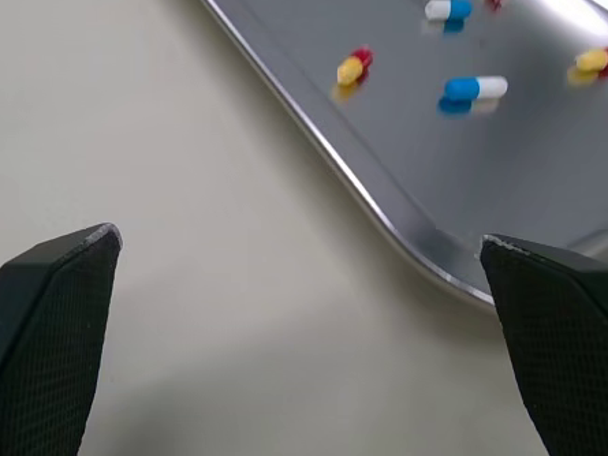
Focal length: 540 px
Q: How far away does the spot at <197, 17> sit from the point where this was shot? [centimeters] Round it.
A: That's 20 centimeters.
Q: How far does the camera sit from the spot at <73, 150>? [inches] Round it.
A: The spot at <73, 150> sits about 6 inches away.
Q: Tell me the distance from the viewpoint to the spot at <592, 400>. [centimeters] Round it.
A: 7 centimeters, roughly.
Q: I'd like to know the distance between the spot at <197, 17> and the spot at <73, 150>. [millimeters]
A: Around 79 millimeters, point to point.
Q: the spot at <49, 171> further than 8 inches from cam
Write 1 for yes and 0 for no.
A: 0
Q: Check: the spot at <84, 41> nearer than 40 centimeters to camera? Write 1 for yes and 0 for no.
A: 1
